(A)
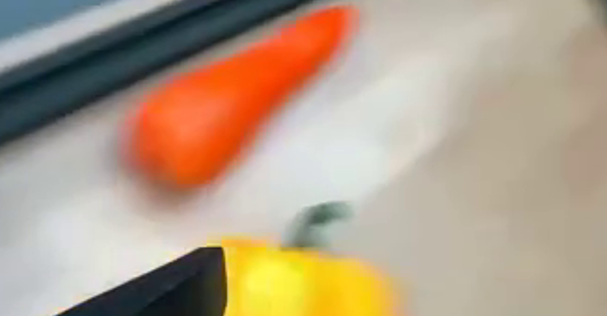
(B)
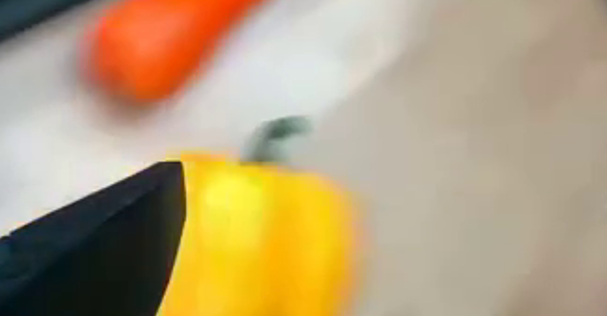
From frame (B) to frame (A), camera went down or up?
Up
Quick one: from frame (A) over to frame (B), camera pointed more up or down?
Down
